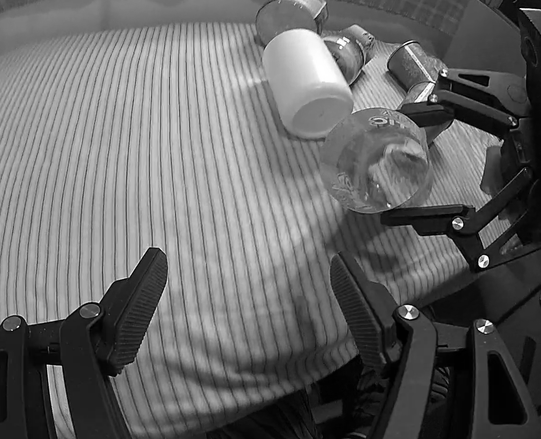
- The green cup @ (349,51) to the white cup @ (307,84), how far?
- About 107 millimeters.
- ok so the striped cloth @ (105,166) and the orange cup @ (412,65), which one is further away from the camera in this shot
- The orange cup.
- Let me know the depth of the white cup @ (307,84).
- About 217 millimeters.
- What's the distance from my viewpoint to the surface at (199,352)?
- About 169 millimeters.
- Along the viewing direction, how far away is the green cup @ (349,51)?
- About 271 millimeters.
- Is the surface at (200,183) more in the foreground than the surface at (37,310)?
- Nope.
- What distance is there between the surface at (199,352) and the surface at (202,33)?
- About 369 millimeters.
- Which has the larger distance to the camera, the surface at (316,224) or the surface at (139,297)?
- The surface at (316,224).
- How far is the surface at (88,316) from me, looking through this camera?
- About 70 millimeters.
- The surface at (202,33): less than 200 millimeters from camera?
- Nope.
